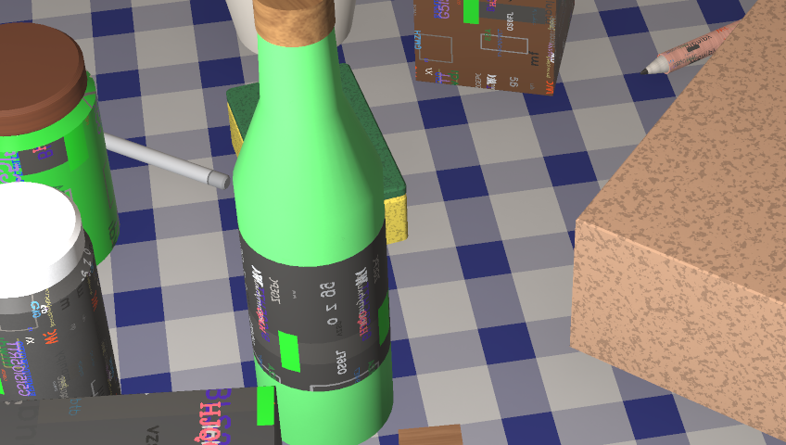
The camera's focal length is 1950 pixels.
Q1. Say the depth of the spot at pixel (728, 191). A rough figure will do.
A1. 84 centimetres

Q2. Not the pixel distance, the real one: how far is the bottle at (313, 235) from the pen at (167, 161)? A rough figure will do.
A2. 24 centimetres

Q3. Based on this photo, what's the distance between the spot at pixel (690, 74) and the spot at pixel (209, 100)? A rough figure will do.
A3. 25 centimetres

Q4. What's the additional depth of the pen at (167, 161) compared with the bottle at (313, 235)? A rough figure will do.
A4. 22 centimetres

